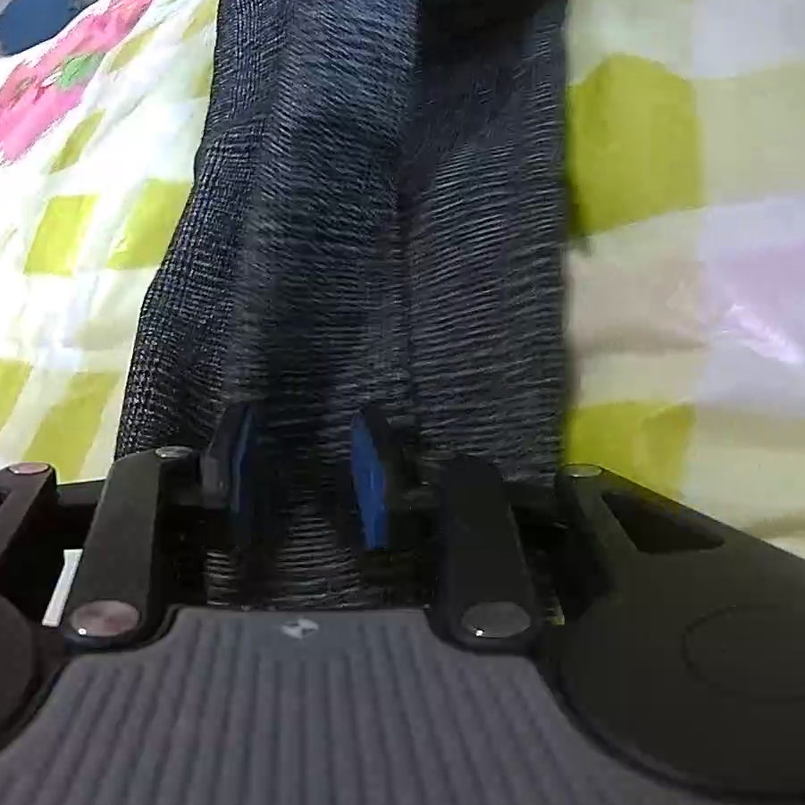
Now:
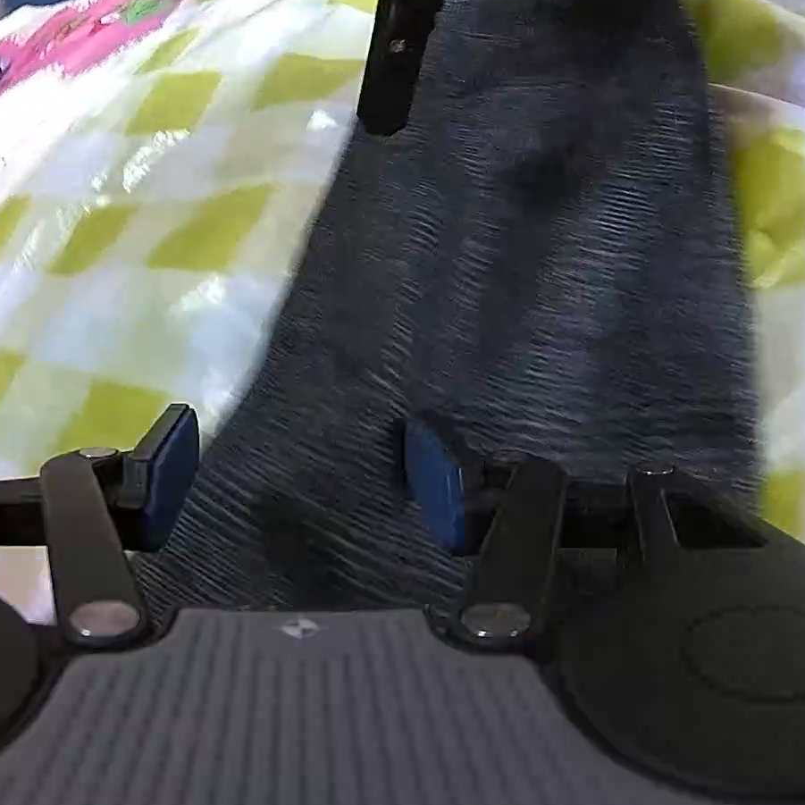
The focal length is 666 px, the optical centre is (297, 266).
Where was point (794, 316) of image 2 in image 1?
hidden
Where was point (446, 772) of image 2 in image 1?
on the gripper
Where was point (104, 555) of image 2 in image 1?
on the gripper
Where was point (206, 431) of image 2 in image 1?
hidden
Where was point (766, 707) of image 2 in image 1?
on the gripper
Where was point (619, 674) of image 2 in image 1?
on the gripper
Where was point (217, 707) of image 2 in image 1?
on the gripper
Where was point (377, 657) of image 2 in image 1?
on the gripper
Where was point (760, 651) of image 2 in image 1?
on the gripper
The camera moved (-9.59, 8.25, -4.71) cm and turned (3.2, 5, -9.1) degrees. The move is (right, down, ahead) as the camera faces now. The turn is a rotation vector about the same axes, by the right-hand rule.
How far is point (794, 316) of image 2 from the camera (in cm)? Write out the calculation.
Same point in image 1: hidden, so can't triangulate
Estimated depth ~ 14.1 cm
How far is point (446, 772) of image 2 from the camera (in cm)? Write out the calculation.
Same point in image 1: it moves with the camera, so can't triangulate
Estimated depth ~ 3.9 cm
